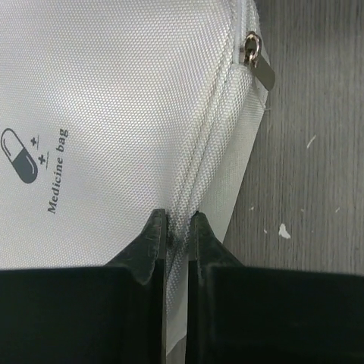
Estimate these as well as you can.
Operator: Depth to the medicine kit @ <89, 98>, please.
[A] 6.4 inches
[B] 11.7 inches
[C] 21.6 inches
Robot: A
Operator: Depth to the counter @ <346, 167>, please.
[A] 7.6 inches
[B] 14.1 inches
[C] 26.2 inches
[D] 4.1 inches
Robot: A
Operator: Which is nearer in depth, the spot at pixel <77, 136> or the spot at pixel <325, 13>?
[A] the spot at pixel <77, 136>
[B] the spot at pixel <325, 13>
Robot: A
Operator: Looking from the camera, how much further away is the spot at pixel <333, 180> than the spot at pixel <127, 202>?
[A] 1.6 inches
[B] 0.8 inches
[C] 1.1 inches
[D] 2.4 inches
Robot: A
Operator: Depth ordering question: the spot at pixel <169, 65> in front of the pill logo @ <19, 154> relative to the camera?
[A] Yes
[B] No
Robot: A
